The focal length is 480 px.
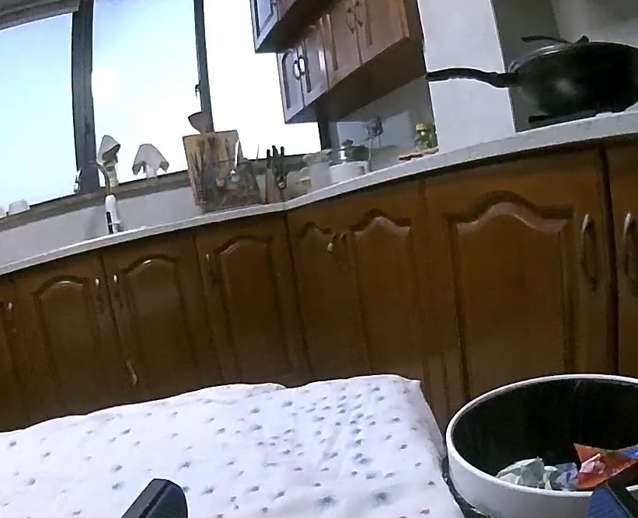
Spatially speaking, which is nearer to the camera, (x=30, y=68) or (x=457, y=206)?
(x=457, y=206)

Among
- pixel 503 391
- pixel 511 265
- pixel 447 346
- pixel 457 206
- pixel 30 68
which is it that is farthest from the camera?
pixel 30 68

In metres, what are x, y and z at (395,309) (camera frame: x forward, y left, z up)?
(1.207, -0.194, -0.128)

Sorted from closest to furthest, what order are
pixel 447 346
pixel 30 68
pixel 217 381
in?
pixel 447 346 < pixel 217 381 < pixel 30 68

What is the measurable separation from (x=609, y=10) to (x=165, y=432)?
1395 mm

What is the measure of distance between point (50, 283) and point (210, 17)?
68.51 inches

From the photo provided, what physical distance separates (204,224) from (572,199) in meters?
1.352

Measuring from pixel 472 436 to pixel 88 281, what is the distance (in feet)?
5.107

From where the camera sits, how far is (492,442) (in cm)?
36.7

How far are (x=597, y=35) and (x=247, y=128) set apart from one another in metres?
1.809

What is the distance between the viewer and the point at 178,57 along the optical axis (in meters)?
2.407

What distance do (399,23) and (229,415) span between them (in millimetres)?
1358

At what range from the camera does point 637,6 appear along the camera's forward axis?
92.2 cm

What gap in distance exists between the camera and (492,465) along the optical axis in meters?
0.357

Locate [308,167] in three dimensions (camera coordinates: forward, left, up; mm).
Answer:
(2088, 53, 405)

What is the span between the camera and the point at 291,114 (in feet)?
7.862

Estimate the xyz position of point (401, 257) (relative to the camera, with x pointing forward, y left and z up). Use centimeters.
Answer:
(113.9, -19.6, 0.5)

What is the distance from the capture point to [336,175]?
1905 millimetres

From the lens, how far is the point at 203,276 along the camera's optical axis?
5.705ft

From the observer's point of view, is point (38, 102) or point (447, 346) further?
point (38, 102)

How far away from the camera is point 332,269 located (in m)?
1.524

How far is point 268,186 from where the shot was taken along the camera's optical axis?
7.289ft

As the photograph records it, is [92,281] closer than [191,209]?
Yes
